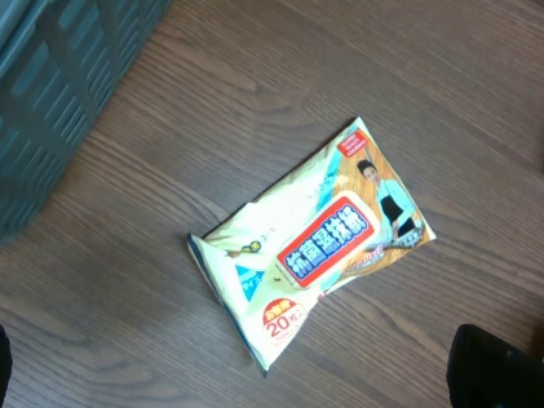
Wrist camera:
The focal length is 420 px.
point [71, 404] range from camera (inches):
13.7
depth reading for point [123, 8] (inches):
9.4
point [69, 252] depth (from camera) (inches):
14.1
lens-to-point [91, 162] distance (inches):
14.5
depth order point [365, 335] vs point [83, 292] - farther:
point [365, 335]
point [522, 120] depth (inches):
18.8
